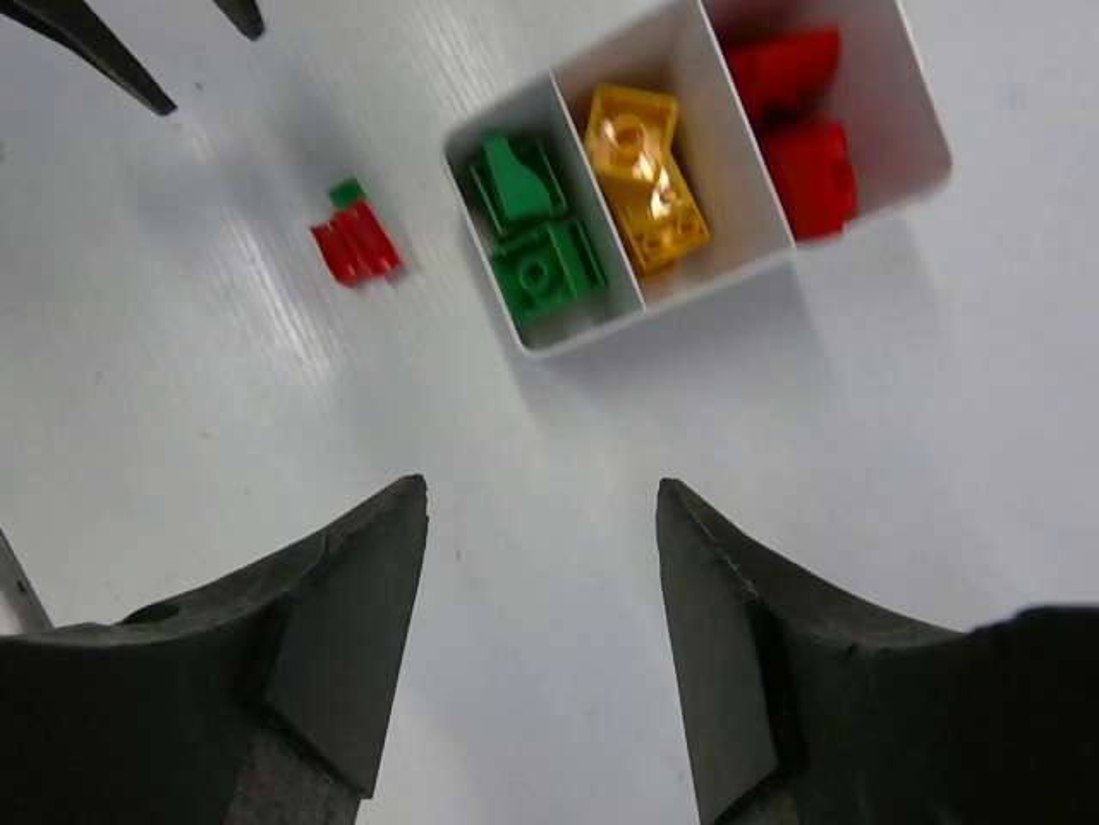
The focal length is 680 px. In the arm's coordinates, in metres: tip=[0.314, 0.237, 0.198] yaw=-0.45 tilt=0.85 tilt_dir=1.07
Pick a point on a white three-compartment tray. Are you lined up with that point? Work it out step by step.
White three-compartment tray: pixel (670, 52)
Going straight down, the gripper lands at: (538, 436)
Error right in the picture ≈ 0.051 m
Error up in the picture ≈ 0.150 m
Picture right, in the arm's axes = (cos(yaw), sin(yaw)) = (cos(-0.45), sin(-0.45)) = (0.900, -0.435)
Picture up, in the arm's axes = (-sin(yaw), cos(yaw)) = (0.435, 0.900)
Move = error right * picture right + error up * picture up = 0.051 * (0.900, -0.435) + 0.150 * (0.435, 0.900) = (0.111, 0.113) m
Goal = tip + move = (0.314, 0.237) + (0.111, 0.113) = (0.425, 0.350) m
Distance to move = sqrt(0.111^2 + 0.113^2) = 0.158 m
Lined up (within 0.02 m)? 0.158 >= 0.02, so no
